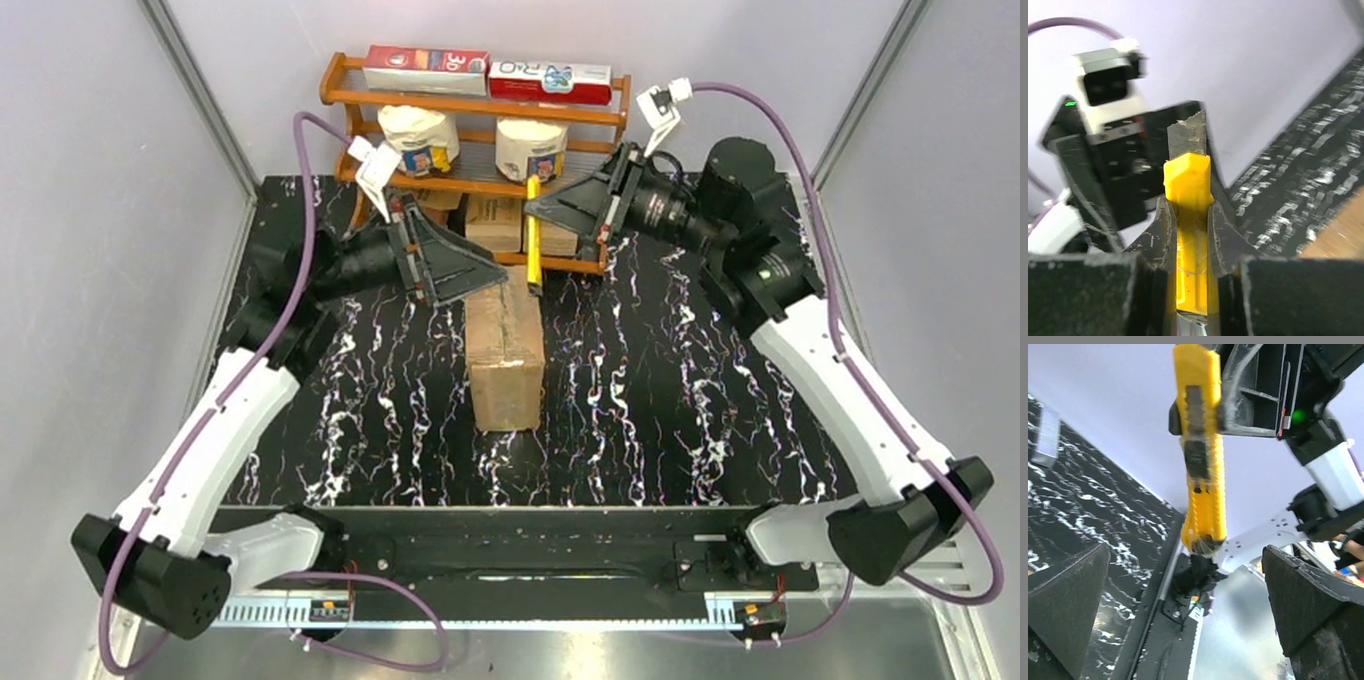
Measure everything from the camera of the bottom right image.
distance from camera to the spot at (1134, 636): 54.1 cm
larger camera distance the spot at (1159, 585) or the spot at (1081, 395): The spot at (1081, 395)
depth of the spot at (1047, 654): 8.4 cm
closer to viewer the knife at (1202, 456) vs the spot at (1118, 493): The knife at (1202, 456)
